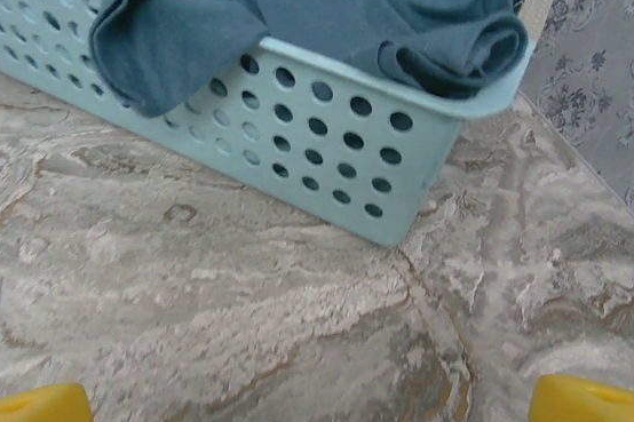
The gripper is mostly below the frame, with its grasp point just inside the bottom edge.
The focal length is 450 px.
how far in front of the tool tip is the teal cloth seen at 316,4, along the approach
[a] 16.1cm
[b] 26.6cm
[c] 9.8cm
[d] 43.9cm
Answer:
a
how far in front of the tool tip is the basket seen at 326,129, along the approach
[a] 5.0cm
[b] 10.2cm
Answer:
b
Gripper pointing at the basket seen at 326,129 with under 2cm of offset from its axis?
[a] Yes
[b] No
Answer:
b
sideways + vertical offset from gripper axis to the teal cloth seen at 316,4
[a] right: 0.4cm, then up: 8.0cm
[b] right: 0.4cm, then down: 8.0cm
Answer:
a
